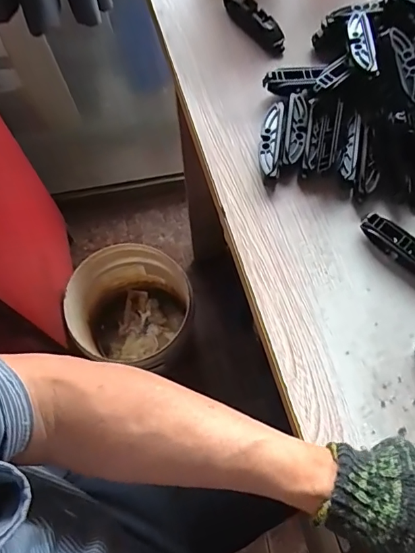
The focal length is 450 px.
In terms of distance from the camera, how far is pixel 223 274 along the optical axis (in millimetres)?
1179

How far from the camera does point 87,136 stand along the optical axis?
134.2 centimetres

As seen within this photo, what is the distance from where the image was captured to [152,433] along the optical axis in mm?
298

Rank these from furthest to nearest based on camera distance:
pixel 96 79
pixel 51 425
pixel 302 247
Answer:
pixel 96 79, pixel 302 247, pixel 51 425

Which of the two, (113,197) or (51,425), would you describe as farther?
(113,197)

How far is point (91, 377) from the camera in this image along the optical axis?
321mm

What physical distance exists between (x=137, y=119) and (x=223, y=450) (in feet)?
3.865

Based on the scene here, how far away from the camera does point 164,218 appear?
1274 millimetres

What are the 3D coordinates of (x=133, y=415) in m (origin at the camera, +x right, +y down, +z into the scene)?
(-0.051, 0.102, 0.305)

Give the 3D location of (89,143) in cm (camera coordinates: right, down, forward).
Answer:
(-33.1, -35.2, 136.3)

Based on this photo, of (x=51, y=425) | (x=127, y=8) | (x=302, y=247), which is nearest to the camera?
(x=51, y=425)

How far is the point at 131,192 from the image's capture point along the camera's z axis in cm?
124.3

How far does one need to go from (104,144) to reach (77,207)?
0.814ft

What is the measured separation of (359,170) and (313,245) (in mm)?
78

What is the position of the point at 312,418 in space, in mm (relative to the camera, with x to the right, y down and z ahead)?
(84, 117, 338)

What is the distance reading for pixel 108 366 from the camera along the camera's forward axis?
1.114 ft

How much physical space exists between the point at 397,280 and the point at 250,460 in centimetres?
20.7

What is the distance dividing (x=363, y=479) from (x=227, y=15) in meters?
0.474

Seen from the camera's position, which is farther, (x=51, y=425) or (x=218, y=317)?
(x=218, y=317)

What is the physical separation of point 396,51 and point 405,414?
12.25 inches

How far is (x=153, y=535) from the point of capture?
1.339 feet

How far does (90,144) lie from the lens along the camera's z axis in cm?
136.8
